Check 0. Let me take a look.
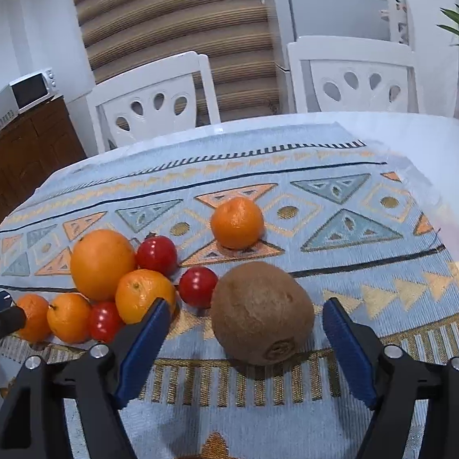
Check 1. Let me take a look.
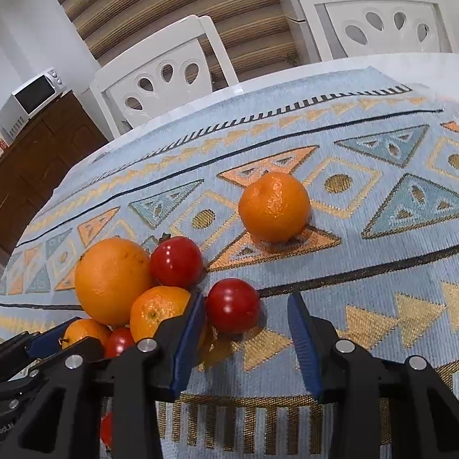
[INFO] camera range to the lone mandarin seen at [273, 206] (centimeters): 13.4
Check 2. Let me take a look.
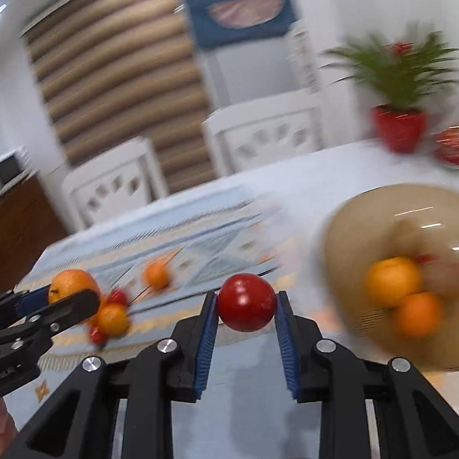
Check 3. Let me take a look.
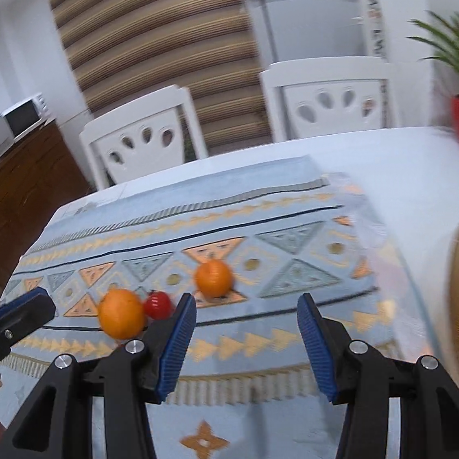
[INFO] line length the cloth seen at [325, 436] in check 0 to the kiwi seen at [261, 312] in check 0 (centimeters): 8.1
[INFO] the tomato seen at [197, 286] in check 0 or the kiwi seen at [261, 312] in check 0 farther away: tomato
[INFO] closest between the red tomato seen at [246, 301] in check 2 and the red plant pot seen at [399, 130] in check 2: red tomato
